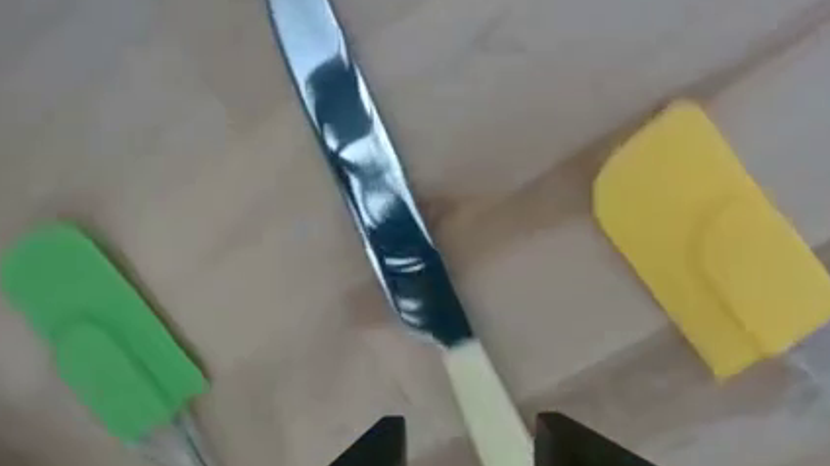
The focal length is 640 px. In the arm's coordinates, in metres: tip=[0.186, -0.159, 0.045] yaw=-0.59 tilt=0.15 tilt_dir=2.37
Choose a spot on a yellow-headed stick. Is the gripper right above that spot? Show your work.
Yellow-headed stick: pixel (717, 263)
Where the gripper would land: (478, 331)
Gap right in the image ≈ 0.054 m
Gap up in the image ≈ 0.020 m
Image right, in the arm's axes = (cos(yaw), sin(yaw)) = (cos(-0.59), sin(-0.59)) = (0.831, -0.556)
Image up, in the arm's axes = (-sin(yaw), cos(yaw)) = (0.556, 0.831)
Move = gap right × image right + gap up × image up = 0.054 × (0.831, -0.556) + 0.020 × (0.556, 0.831) = (0.056, -0.013) m
Goal = tip + move = (0.186, -0.159) + (0.056, -0.013) = (0.242, -0.172) m
Distance to move = √(0.056² + (-0.013)²) = 0.057 m
Lined up (within 0.02 m)? 0.057 ≥ 0.02, so no
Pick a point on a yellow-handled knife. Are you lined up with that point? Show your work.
Yellow-handled knife: pixel (492, 418)
Where the gripper would land: (478, 331)
Gap right in the image ≈ 0.005 m
Gap up in the image ≈ -0.023 m
Image right, in the arm's axes = (cos(yaw), sin(yaw)) = (cos(-0.59), sin(-0.59)) = (0.831, -0.556)
Image up, in the arm's axes = (-sin(yaw), cos(yaw)) = (0.556, 0.831)
Move = gap right × image right + gap up × image up = 0.005 × (0.831, -0.556) + (-0.023) × (0.556, 0.831) = (-0.009, -0.022) m
Goal = tip + move = (0.186, -0.159) + (-0.009, -0.022) = (0.177, -0.181) m
Distance to move = √((-0.009)² + (-0.022)²) = 0.024 m
Lined up (within 0.02 m)? 0.024 ≥ 0.02, so no
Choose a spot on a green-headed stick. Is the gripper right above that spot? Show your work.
Green-headed stick: pixel (96, 339)
Where the gripper would land: (478, 331)
Gap right in the image ≈ -0.108 m
Gap up in the image ≈ -0.008 m
Image right, in the arm's axes = (cos(yaw), sin(yaw)) = (cos(-0.59), sin(-0.59)) = (0.831, -0.556)
Image up, in the arm's axes = (-sin(yaw), cos(yaw)) = (0.556, 0.831)
Move = gap right × image right + gap up × image up = -0.108 × (0.831, -0.556) + (-0.008) × (0.556, 0.831) = (-0.094, 0.053) m
Goal = tip + move = (0.186, -0.159) + (-0.094, 0.053) = (0.092, -0.106) m
Distance to move = √((-0.094)² + 0.053²) = 0.108 m
Lined up (within 0.02 m)? 0.108 ≥ 0.02, so no
